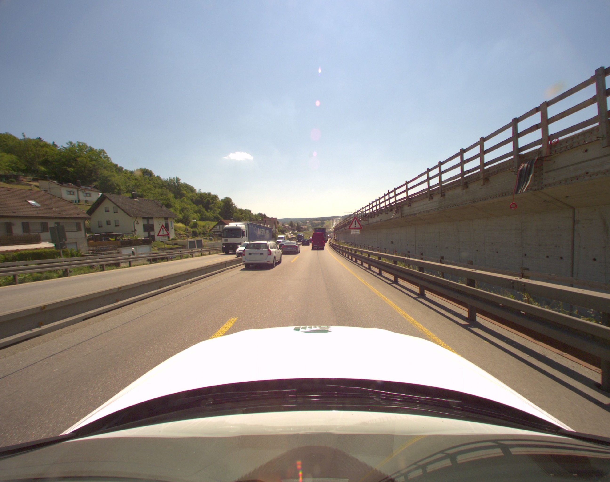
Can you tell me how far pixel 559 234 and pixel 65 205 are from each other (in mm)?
49545

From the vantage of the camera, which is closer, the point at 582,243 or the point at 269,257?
the point at 582,243

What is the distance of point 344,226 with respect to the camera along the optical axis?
48420 mm

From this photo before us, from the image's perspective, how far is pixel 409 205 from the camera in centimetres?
1478

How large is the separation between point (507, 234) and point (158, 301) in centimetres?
1209

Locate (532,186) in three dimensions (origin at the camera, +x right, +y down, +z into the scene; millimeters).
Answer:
(6563, -1530, 6705)

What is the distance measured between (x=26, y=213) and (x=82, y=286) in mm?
31277

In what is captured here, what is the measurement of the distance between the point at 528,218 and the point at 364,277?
600cm

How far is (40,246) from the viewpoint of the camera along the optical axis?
86.3ft

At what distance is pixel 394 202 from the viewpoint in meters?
17.4

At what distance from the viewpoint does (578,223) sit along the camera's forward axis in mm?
6464

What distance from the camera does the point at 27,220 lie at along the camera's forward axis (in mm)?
26875

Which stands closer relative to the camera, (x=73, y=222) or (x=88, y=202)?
(x=73, y=222)

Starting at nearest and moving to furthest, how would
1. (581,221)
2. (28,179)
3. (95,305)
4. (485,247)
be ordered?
(95,305) → (581,221) → (485,247) → (28,179)

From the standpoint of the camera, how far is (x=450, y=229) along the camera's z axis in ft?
40.8

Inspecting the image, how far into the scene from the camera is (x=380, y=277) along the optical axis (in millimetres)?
9391

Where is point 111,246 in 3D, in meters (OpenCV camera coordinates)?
(-30.45, 1.09, 35.21)

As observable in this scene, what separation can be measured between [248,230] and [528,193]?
27.5 meters

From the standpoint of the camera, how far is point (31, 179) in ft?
236

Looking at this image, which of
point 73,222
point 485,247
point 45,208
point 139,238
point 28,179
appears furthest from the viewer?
point 28,179

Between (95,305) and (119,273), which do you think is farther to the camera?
(119,273)

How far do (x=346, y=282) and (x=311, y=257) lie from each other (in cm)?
1257

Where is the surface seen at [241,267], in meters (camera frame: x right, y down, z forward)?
(-4.12, 1.64, 13.82)
